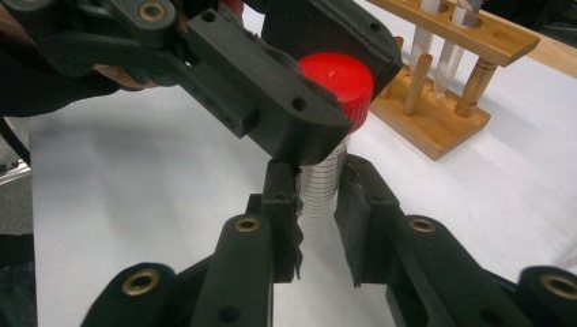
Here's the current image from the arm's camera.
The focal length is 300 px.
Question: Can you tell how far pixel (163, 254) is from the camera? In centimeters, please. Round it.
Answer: 21 cm.

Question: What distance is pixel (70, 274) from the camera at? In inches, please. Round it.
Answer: Estimated at 8 in.

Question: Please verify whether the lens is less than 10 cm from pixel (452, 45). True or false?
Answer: False.

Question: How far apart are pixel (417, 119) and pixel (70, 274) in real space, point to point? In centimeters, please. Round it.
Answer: Somewhere around 29 cm.

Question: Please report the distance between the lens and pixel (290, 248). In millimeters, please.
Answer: Pixel (290, 248) sits about 79 mm away.

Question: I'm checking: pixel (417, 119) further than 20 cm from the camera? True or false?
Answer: True.

